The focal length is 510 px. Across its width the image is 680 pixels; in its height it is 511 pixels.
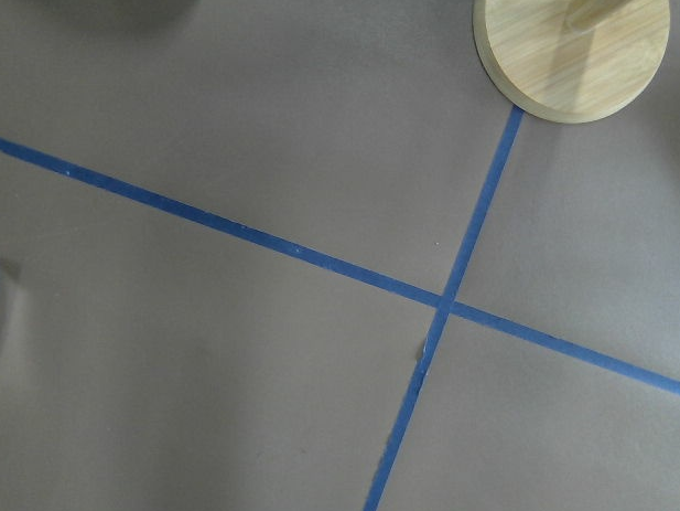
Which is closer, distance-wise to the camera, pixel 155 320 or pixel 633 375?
pixel 155 320

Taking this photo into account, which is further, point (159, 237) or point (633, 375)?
point (633, 375)

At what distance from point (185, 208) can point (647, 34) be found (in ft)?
1.190

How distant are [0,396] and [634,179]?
0.494 m

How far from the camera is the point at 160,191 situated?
0.364 meters

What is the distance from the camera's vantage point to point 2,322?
36.0 cm

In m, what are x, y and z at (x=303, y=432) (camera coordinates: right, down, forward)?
(-0.027, 0.131, 0.379)

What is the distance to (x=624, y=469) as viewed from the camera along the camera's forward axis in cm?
39.9

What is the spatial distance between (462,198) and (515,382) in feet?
0.480

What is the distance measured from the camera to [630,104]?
38.7 centimetres

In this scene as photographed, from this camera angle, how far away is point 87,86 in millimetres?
358

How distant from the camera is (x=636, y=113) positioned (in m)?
0.388

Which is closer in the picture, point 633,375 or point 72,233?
point 72,233

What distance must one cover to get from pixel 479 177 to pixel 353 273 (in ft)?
0.391

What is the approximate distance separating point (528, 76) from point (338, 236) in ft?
0.591

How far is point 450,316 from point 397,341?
4.4 centimetres

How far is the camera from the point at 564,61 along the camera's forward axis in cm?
36.8

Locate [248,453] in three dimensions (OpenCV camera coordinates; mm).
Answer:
(-67, 145, 377)

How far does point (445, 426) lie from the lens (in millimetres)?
387

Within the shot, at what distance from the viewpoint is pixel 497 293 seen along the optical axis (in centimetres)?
38.6

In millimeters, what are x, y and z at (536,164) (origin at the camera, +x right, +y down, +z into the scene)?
(149, -69, 384)
